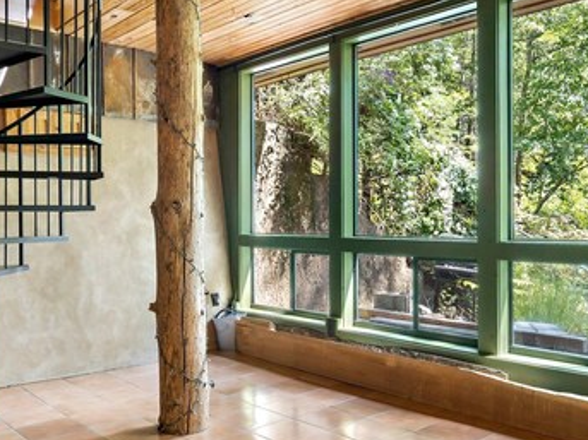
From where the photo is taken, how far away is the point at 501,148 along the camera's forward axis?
4.31m

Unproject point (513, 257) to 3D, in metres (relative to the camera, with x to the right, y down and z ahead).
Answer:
(1.55, 0.27, 4.26)

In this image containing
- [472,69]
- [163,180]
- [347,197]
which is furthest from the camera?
[347,197]

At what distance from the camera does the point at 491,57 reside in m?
4.34

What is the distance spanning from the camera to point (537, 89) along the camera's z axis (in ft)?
13.8

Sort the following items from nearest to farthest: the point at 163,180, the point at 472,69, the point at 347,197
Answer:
the point at 163,180 < the point at 472,69 < the point at 347,197

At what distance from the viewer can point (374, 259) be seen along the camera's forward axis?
5377 mm

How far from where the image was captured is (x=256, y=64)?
20.7ft

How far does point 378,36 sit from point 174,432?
364 centimetres

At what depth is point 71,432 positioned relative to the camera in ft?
12.7

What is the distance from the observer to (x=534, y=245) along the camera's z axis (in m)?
4.15

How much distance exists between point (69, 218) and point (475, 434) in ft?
12.3

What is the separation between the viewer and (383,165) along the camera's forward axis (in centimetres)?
528

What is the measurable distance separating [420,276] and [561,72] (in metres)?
1.87

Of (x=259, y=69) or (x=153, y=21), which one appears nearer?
(x=153, y=21)

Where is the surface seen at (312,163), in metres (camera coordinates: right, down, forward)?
(0.18, -0.56, 5.93)

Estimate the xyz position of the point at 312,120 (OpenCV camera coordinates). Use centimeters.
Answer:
(19, -99, 595)

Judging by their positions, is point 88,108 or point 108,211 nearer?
point 88,108

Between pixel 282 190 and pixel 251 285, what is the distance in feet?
3.76

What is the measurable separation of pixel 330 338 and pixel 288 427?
64.3 inches

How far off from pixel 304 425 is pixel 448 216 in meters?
1.98

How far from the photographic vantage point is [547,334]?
4.17 meters

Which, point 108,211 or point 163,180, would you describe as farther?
point 108,211
